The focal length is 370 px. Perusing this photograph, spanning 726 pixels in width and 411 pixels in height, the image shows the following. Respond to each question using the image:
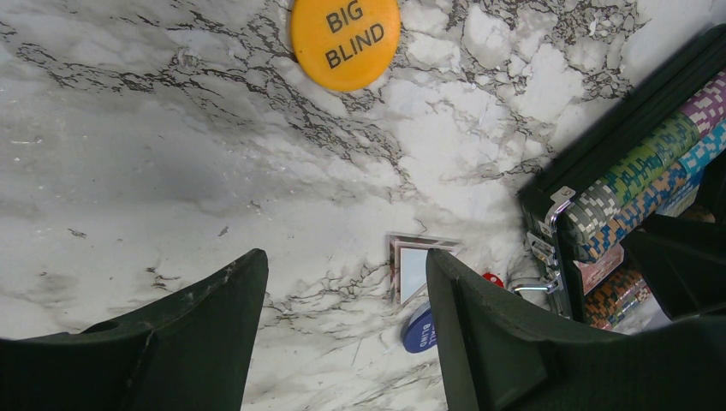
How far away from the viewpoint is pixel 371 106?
0.586 ft

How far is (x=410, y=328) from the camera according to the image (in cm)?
28.6

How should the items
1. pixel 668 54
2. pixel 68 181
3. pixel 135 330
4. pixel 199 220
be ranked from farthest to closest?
pixel 668 54, pixel 199 220, pixel 68 181, pixel 135 330

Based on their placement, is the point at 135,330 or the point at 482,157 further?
the point at 482,157

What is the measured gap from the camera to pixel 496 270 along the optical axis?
0.319 meters

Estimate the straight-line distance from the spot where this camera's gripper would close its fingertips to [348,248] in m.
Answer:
0.072

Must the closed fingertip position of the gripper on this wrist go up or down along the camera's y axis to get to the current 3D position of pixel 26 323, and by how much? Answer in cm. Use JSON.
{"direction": "down", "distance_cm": 2.9}

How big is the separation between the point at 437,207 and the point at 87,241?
18.3 centimetres

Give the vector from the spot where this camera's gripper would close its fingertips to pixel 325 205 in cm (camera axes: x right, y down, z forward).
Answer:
(-1.4, -2.1, 4.7)

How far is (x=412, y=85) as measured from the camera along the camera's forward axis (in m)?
0.183

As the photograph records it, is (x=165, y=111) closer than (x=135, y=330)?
No

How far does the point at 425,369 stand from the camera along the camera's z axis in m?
0.355

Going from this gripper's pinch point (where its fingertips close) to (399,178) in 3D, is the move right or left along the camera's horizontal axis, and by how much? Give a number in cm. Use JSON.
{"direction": "right", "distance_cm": 2.6}

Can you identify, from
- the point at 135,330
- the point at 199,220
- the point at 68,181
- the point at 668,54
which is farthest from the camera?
the point at 668,54

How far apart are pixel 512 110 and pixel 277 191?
14.9 centimetres

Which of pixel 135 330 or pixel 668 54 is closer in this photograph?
pixel 135 330

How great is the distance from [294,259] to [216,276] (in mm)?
96

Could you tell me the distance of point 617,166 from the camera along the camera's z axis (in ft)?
0.832

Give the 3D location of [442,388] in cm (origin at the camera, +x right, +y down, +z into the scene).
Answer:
(8.2, 19.3, 39.8)

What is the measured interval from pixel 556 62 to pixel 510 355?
0.213 m

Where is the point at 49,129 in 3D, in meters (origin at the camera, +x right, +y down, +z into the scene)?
(-0.107, -0.027, 0.124)

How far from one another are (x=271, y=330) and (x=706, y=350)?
0.724 ft

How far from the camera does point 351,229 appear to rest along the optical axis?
0.214 m

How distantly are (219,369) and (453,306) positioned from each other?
0.066 m

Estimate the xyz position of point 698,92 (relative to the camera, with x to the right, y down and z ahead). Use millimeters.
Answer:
(232, -82, 257)

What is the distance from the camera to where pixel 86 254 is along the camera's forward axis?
0.496 ft

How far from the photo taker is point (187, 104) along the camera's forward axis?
0.460 feet
